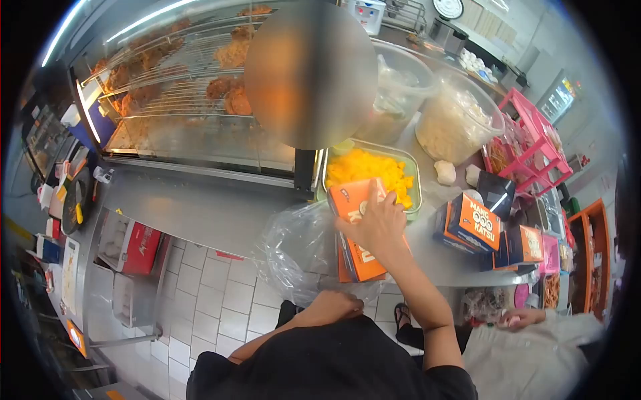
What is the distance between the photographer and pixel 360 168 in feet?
1.837

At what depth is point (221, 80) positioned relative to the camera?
0.453 meters

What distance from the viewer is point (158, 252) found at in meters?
1.001

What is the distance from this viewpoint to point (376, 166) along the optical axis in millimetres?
559

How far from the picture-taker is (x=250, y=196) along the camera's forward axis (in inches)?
24.33

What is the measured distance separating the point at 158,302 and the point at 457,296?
78.85 inches

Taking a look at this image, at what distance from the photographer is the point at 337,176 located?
0.557 m

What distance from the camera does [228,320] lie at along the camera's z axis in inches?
41.91

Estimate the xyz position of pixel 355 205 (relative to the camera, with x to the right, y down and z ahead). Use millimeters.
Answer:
(69, -1, 365)

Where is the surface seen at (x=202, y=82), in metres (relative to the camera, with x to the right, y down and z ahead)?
(-0.410, -0.445, 0.549)

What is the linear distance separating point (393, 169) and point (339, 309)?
0.419 meters

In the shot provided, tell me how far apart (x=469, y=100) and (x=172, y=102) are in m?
1.017

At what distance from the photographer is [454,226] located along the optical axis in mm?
458

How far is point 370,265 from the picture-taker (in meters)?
0.331

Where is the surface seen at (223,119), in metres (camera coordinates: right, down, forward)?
(-0.261, -0.244, 0.495)
